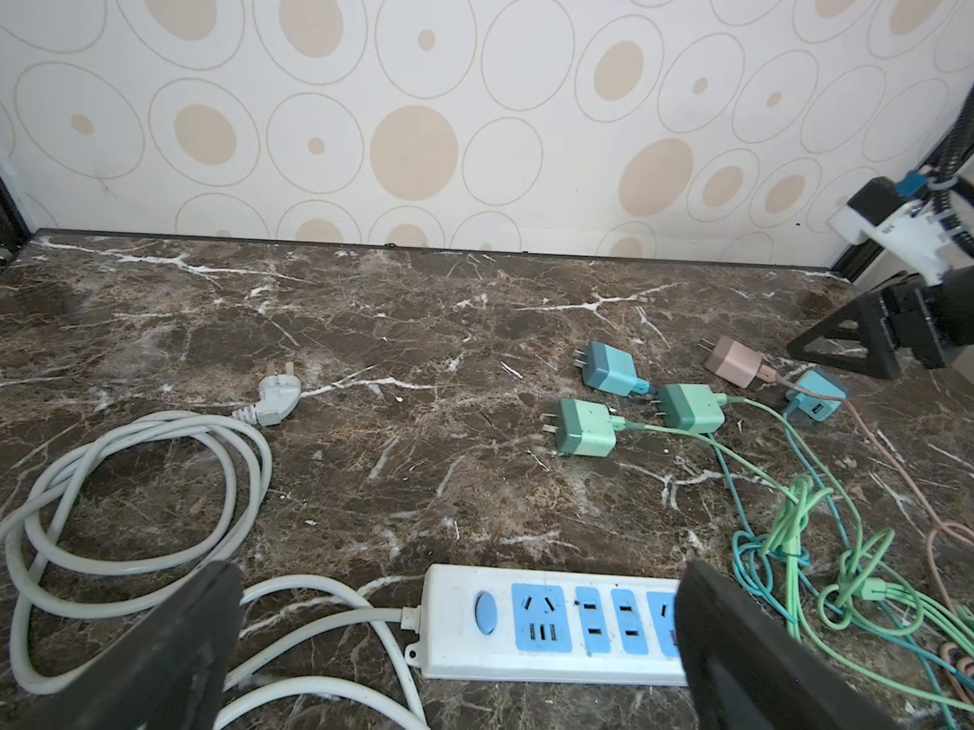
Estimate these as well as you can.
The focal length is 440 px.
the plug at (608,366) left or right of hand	right
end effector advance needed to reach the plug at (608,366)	0.31 meters
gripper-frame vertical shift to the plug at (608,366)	0.13 meters down
